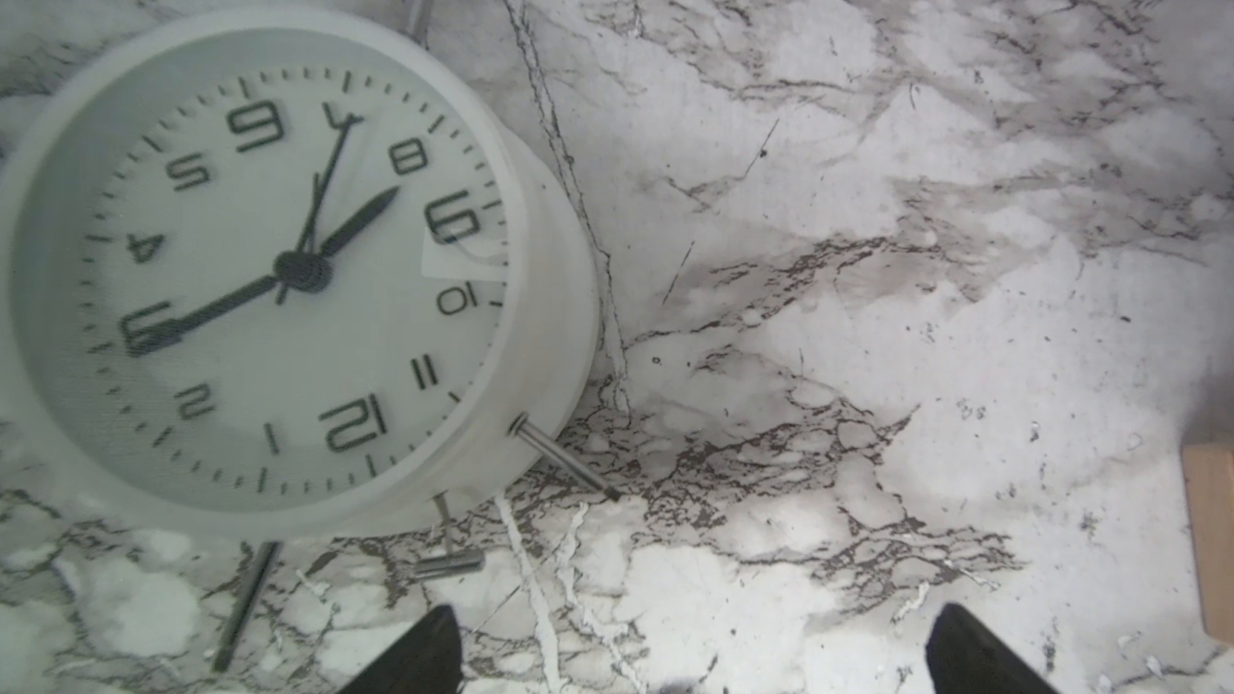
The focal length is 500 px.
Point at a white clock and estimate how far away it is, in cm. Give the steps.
Pixel: (288, 286)
Endpoints: (275, 8), (298, 534)
Apparent size = √((298 - 275)² + (534 - 8)²) = 527 px
True size ≈ 9.8 cm
Depth = focal length × true size / apparent size = 500 × 9.8 / 527 = 9.3 cm
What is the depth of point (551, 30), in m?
0.161
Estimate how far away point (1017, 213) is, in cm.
17.1
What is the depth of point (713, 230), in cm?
16.0
